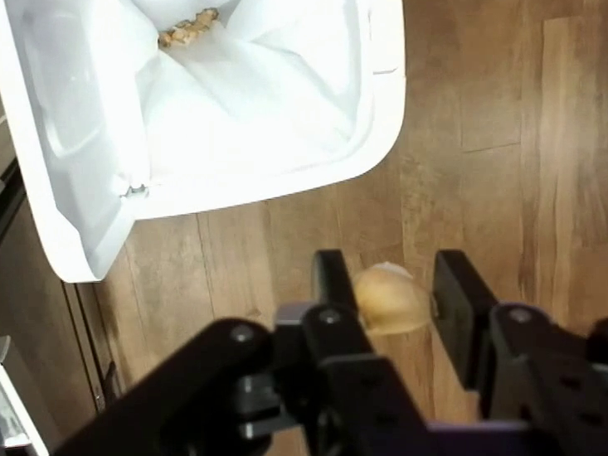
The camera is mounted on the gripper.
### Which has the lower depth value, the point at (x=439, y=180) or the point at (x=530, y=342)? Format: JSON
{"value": "point at (x=530, y=342)"}

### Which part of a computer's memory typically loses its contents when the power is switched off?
RAM

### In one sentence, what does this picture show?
A dark two-fingered gripper has a yellowish, rounded object between its fingers above a wood-look floor, near an open white bin with a pale liner and some brownish scraps inside.

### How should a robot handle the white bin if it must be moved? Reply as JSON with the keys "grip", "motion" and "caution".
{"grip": "hold it firmly by the rigid rim", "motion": "keep it upright and move it slowly", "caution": "avoid snagging the liner or spilling what is inside"}

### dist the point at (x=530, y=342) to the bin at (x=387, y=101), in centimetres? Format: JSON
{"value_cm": 57}

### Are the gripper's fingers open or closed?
Partly open, around an object

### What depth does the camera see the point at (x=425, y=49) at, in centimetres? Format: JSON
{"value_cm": 128}

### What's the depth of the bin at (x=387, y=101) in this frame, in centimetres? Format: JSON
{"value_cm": 67}

